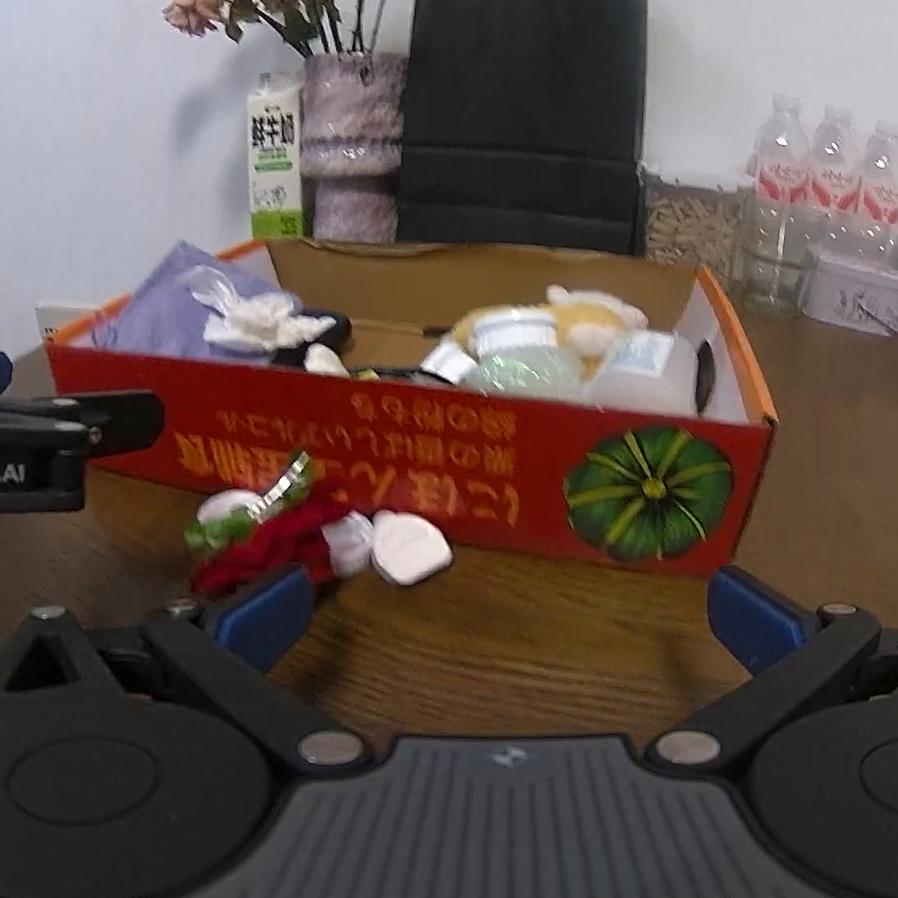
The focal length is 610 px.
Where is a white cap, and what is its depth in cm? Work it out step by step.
Position in the image: (518, 327)
Edges: (472, 336), (555, 323)
Size in pixels = sqrt((555 - 472)^2 + (336 - 323)^2) = 84 px
Actual size ≈ 3.9 cm
Distance from the camera = focal length * actual size / size in pixels = 610 * 3.9 / 84 = 28.3 cm
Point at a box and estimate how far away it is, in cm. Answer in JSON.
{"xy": [518, 475], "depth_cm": 21.7}
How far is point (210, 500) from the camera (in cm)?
23.4
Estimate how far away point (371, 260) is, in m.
0.429
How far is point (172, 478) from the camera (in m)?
0.258
